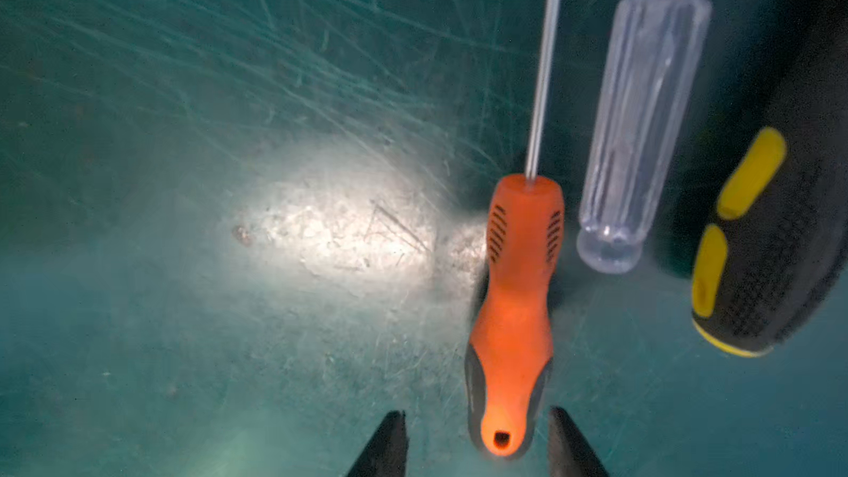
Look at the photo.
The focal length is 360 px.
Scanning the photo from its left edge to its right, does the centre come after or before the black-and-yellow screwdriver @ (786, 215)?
before

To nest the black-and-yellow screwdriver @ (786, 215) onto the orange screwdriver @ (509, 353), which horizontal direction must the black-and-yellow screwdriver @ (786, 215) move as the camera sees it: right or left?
left

